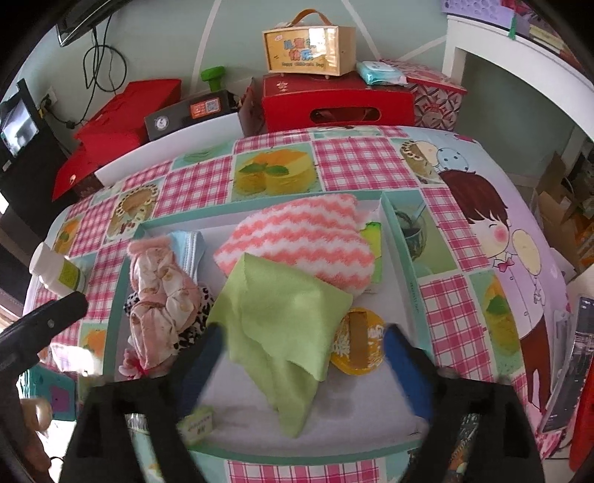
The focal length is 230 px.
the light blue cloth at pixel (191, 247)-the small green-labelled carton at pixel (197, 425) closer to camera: the small green-labelled carton
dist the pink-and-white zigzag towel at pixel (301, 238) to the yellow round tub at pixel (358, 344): 0.086 m
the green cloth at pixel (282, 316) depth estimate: 0.142 m
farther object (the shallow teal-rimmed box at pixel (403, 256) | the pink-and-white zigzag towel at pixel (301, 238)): the shallow teal-rimmed box
